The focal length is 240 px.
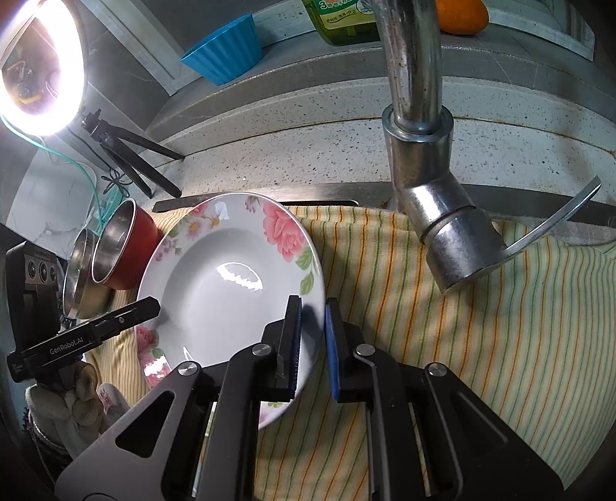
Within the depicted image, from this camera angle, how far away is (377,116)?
0.216m

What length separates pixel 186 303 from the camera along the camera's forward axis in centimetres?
17.9

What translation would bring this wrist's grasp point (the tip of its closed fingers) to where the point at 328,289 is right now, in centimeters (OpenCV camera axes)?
(1.0, -1.1, 1.3)

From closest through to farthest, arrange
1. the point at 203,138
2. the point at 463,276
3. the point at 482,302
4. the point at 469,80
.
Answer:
the point at 463,276 < the point at 482,302 < the point at 469,80 < the point at 203,138

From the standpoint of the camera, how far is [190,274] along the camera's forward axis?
18.4cm

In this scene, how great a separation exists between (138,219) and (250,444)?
0.803 feet

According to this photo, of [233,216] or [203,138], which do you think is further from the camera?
[203,138]

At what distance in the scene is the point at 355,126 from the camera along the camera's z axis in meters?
0.229

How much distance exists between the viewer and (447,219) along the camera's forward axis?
9.4cm

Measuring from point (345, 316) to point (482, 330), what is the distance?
0.267ft

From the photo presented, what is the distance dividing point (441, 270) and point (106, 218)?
24.46 inches

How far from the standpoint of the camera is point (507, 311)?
0.094 meters

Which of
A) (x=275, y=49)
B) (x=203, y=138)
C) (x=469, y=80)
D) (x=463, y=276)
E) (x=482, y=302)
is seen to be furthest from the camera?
(x=203, y=138)

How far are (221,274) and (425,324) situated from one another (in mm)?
146

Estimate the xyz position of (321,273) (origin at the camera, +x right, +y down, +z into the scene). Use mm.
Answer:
(6, 14, 120)

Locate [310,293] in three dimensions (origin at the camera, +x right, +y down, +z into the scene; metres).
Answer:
(0.001, 0.024, 0.122)

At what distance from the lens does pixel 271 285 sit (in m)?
0.151

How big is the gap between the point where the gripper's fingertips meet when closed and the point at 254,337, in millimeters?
48

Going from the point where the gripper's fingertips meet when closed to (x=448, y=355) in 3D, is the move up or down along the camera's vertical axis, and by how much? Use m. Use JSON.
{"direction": "down", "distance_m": 0.021}

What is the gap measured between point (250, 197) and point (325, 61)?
0.156 metres

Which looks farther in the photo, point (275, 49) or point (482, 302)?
point (275, 49)

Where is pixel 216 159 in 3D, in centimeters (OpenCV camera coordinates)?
(-13.1, -12.4, 30.2)

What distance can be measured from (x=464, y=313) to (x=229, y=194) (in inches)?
6.83

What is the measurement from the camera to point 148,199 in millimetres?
349

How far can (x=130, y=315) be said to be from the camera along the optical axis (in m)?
0.146

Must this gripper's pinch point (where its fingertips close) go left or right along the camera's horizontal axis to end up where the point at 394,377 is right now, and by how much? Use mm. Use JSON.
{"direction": "right", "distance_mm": 25}

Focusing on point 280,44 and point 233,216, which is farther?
point 280,44
